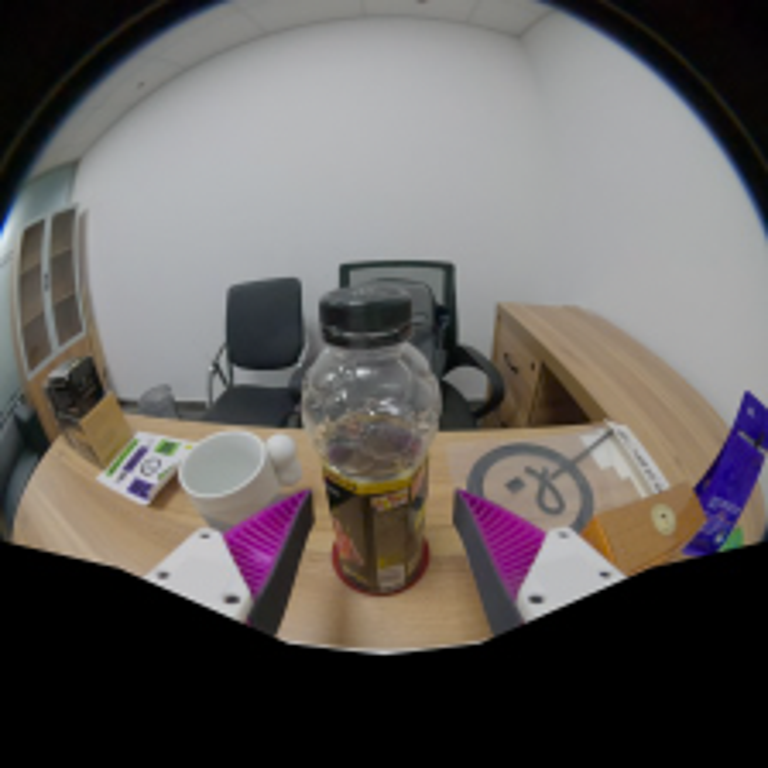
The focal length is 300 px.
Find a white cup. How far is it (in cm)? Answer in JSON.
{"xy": [224, 468], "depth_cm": 26.9}
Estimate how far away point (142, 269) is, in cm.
130.3
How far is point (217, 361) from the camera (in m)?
1.196
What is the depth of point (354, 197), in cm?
118.9
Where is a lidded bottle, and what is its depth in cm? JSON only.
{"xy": [372, 447], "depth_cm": 13.3}
